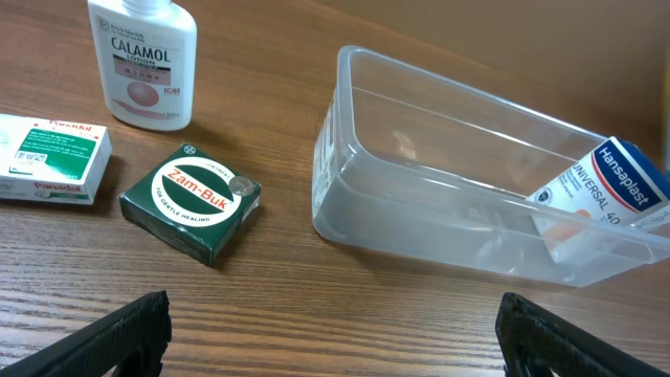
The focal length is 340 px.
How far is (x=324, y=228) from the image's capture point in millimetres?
254

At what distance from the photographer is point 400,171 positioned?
0.196 m

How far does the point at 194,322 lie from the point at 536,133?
340 mm

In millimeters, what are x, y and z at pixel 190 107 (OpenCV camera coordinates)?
(-118, -66, 273)

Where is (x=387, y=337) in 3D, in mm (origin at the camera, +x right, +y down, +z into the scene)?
(36, 103, 235)

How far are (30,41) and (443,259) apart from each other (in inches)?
15.59

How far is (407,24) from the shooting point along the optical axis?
58.7 centimetres

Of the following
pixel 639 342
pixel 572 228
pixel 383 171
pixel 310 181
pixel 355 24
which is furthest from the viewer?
pixel 355 24

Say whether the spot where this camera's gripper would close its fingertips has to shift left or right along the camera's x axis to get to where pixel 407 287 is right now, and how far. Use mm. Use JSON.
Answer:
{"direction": "right", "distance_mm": 58}

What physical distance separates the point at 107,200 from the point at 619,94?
3.047ft

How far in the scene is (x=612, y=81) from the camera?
69.0 cm

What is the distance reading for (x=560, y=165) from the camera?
369mm

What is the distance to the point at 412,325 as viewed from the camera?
0.248 meters

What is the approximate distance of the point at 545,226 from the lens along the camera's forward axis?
0.244 meters

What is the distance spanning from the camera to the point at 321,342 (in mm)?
217

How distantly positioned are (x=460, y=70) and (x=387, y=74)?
1.211 ft

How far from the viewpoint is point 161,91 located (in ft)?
0.800

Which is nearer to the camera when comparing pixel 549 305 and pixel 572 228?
pixel 572 228

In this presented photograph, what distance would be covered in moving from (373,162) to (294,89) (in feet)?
0.717

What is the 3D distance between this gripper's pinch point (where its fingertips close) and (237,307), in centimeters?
13.7

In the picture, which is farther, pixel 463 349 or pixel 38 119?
pixel 463 349

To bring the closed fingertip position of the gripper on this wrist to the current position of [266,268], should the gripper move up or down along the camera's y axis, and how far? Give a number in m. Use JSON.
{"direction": "down", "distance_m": 0.021}

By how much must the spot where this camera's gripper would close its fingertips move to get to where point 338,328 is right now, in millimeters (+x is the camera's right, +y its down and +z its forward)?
(3, 59, 132)

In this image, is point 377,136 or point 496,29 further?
point 496,29

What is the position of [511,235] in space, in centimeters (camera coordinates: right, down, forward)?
(13.2, 3.5, 25.4)

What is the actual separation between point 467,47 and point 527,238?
48.3 centimetres

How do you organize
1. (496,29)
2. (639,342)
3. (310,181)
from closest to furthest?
(310,181) < (639,342) < (496,29)
